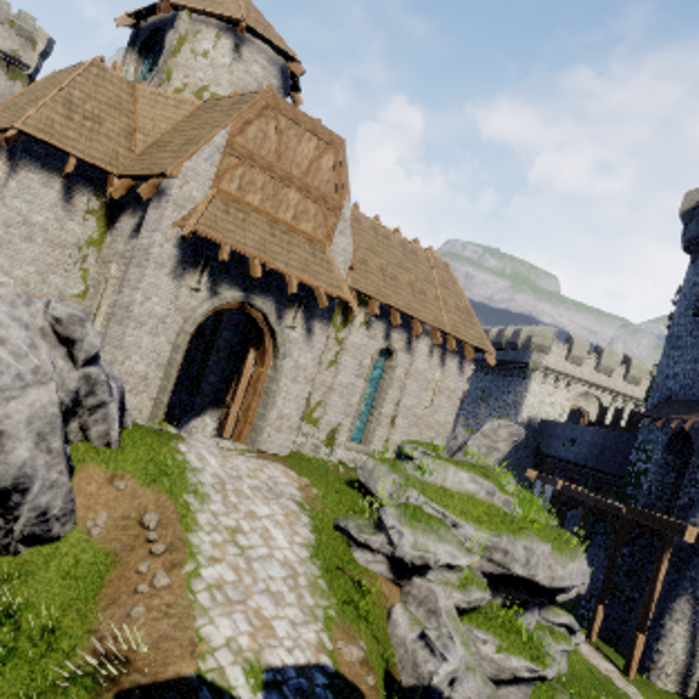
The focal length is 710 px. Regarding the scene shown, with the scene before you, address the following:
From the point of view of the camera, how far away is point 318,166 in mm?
19905

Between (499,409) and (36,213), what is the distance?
49.7 metres

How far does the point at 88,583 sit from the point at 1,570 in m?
1.79

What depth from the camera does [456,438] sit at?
29373 mm

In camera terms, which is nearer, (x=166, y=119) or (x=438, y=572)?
(x=438, y=572)

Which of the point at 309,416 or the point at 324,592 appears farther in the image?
the point at 309,416

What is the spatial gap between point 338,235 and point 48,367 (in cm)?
1099

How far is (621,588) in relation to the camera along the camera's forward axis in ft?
117

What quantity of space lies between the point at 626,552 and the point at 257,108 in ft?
94.1

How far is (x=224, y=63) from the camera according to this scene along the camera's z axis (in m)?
21.0

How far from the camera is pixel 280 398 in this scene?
20358 mm

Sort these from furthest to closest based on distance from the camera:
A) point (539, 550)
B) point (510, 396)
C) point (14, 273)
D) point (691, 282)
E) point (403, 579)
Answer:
point (510, 396), point (691, 282), point (539, 550), point (14, 273), point (403, 579)

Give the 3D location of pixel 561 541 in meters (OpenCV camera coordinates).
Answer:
(5.53, 5.18, 21.06)

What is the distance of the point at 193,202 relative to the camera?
17054 mm

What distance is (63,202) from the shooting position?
57.9 ft

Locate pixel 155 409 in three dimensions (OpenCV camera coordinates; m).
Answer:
(-4.89, 1.48, 17.22)

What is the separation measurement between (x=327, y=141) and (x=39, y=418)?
11.8 metres

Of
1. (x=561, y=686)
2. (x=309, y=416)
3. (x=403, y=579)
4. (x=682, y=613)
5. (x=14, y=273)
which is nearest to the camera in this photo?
(x=403, y=579)

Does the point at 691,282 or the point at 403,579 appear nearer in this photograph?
the point at 403,579

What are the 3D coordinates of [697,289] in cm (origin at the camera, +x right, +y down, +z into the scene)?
(1701, -316, 3987)

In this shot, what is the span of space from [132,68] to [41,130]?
7.13m

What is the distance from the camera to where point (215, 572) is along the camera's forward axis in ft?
41.0

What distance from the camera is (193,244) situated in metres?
17.3
